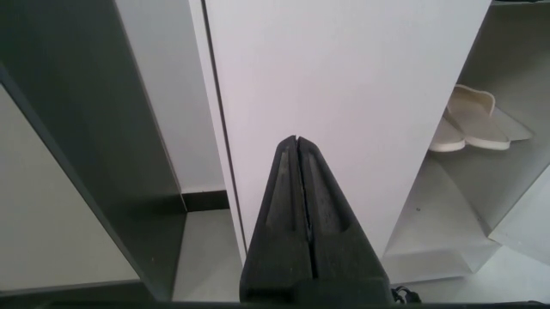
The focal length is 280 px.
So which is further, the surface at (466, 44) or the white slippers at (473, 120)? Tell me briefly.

The white slippers at (473, 120) is further.

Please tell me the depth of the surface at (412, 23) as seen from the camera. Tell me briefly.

It's 9.4 inches away.

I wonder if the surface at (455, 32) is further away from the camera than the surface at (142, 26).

no

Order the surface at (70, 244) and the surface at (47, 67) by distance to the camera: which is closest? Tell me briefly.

Closer: the surface at (47, 67)

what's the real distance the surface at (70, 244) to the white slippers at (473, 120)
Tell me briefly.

approx 25.3 inches

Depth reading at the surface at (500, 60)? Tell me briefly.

Roughly 19.0 inches.

